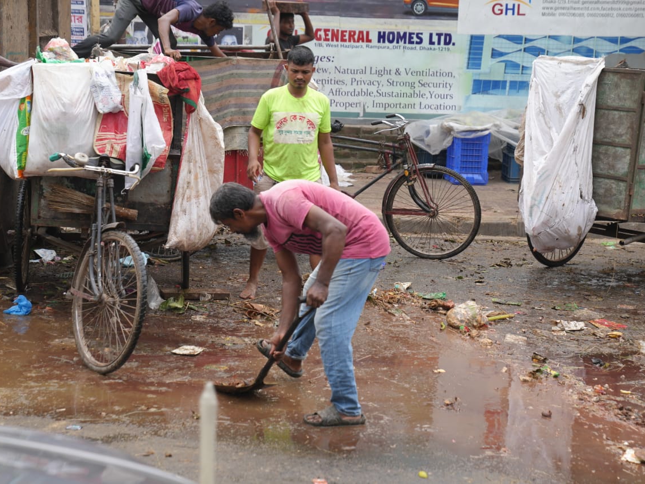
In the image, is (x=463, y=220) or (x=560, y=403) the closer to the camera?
(x=560, y=403)

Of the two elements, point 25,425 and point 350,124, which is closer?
point 25,425

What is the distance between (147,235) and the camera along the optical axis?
5657mm

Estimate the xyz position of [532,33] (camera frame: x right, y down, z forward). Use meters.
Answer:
(3.04, -3.02, 11.44)

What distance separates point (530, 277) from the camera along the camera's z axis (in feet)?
23.0

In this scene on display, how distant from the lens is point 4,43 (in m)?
6.08

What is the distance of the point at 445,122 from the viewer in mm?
10832

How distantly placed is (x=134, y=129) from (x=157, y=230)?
2.56 ft

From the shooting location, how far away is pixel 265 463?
11.1ft

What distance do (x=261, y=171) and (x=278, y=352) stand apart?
2.17 metres

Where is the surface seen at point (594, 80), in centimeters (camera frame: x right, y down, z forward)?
(217, -129, 631)

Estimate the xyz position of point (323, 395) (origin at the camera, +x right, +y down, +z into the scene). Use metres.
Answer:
(0.00, 0.81, 4.18)

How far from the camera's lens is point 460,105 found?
11466 mm

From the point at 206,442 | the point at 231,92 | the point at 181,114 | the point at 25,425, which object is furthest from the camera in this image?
the point at 231,92

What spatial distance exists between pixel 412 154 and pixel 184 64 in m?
2.93

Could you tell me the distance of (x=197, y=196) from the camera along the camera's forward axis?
5.38m

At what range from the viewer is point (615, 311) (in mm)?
6115

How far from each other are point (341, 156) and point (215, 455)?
809 cm

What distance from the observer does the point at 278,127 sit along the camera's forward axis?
5554 millimetres

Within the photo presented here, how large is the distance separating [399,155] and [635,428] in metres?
4.23

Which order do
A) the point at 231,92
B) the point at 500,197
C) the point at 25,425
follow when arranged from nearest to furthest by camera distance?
1. the point at 25,425
2. the point at 231,92
3. the point at 500,197

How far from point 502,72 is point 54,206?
7.97m

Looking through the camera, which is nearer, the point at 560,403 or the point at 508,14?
the point at 560,403
